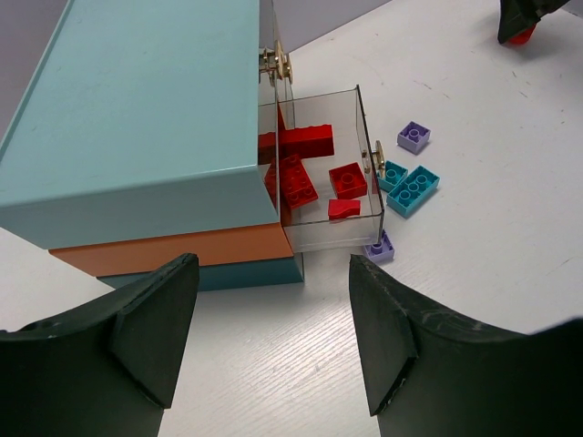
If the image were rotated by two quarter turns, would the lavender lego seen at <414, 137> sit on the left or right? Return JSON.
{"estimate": "left"}
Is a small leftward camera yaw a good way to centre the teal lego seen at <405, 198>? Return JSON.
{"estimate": "no"}
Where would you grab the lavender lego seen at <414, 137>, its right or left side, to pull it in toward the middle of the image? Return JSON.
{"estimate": "left"}
